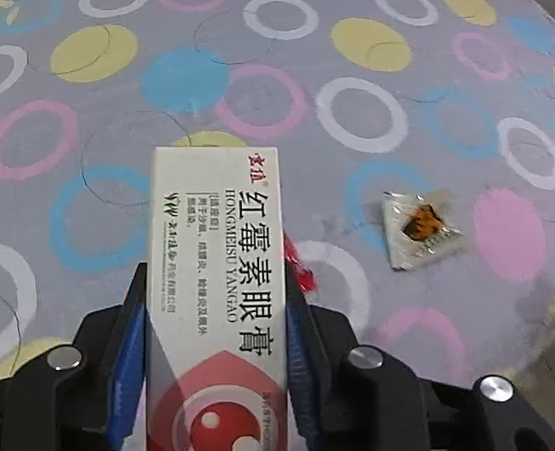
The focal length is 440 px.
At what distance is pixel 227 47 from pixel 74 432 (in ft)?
1.623

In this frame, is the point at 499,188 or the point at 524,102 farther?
the point at 524,102

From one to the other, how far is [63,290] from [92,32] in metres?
0.344

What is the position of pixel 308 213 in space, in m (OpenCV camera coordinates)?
(0.028, -0.010, 0.390)

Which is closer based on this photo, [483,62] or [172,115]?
[172,115]

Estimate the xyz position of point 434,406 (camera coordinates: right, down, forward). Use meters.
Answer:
(0.031, 0.036, 0.078)

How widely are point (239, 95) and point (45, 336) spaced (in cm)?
30.9

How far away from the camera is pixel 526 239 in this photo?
0.407 m

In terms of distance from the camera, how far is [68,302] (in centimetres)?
31.2

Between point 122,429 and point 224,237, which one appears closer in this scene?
point 122,429

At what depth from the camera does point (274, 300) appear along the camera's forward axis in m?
0.104

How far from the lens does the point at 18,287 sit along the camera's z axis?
1.015ft

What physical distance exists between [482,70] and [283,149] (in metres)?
0.337

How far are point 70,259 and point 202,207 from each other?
0.888 ft

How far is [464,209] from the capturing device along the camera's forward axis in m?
0.416

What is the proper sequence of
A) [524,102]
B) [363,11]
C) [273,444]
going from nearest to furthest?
[273,444]
[524,102]
[363,11]

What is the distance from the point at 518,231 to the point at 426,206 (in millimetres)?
117

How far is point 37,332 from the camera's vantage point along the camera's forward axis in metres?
0.295

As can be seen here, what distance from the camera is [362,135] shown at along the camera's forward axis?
17.64 inches

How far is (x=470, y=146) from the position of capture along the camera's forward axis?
1.516ft

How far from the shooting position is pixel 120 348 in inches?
3.25

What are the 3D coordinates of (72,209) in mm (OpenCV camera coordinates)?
(-178, -11, 354)

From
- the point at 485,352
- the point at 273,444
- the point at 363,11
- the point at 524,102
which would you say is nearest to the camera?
the point at 273,444
